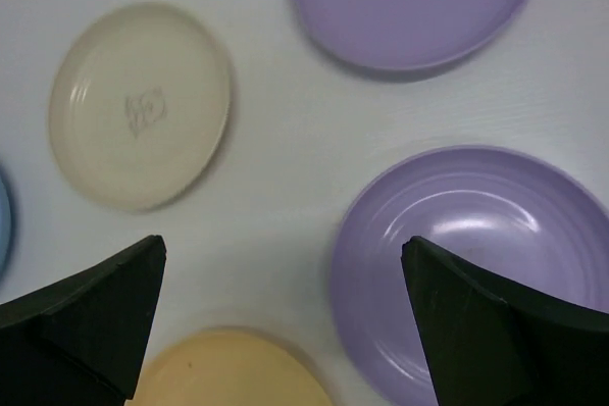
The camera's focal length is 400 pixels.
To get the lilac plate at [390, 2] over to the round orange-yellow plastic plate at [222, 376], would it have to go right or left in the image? left
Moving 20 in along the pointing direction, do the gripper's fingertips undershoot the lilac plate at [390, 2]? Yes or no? No
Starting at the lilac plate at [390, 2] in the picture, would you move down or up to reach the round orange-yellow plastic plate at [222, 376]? down
